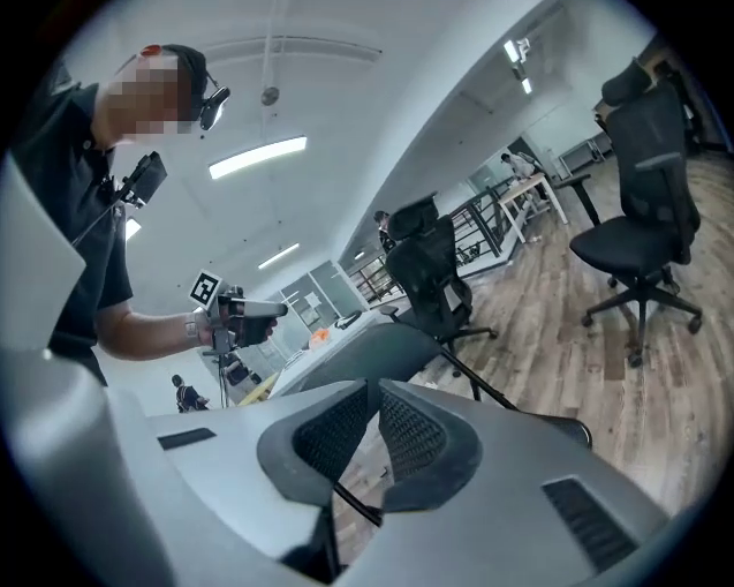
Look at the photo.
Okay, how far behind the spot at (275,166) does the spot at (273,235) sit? 195 cm
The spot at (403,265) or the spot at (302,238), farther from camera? the spot at (302,238)
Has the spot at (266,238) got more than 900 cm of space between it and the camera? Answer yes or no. no
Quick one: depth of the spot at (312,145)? 251 cm
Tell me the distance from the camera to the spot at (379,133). 212 cm
